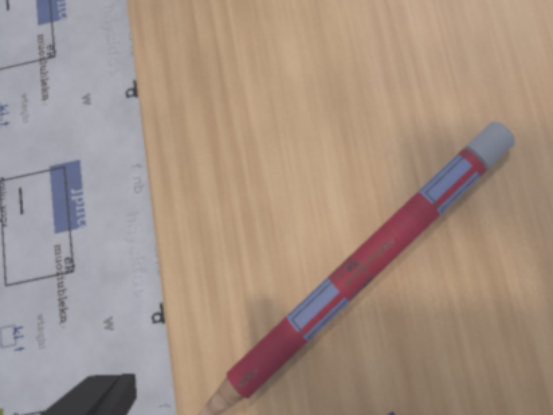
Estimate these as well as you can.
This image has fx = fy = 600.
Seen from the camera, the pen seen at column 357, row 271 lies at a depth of 17.7 cm.
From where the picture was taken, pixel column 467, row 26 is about 19.0 cm away.
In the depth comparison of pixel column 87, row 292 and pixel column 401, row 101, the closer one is pixel column 401, row 101.
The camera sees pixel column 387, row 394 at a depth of 18.0 cm.
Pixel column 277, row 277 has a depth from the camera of 19.2 cm.
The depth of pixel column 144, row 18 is 21.4 cm.
